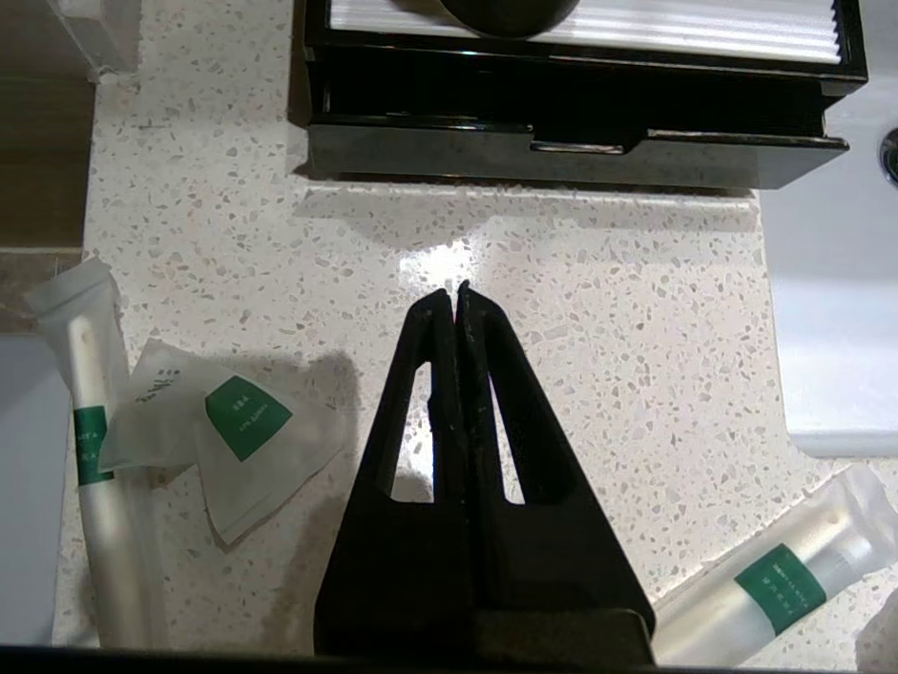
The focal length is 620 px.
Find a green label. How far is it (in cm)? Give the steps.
Pixel: (246, 413)
Edges: (220, 385), (268, 439)
Span in the image = √((268 - 220)² + (439 - 385)²) = 72 px
Actual span ≈ 2.7 cm
Depth = focal length · actual span / span in the image = 620 · 2.7 / 72 = 23.2 cm
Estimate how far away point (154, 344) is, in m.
0.262
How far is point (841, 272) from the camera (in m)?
0.450
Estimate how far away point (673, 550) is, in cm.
26.7
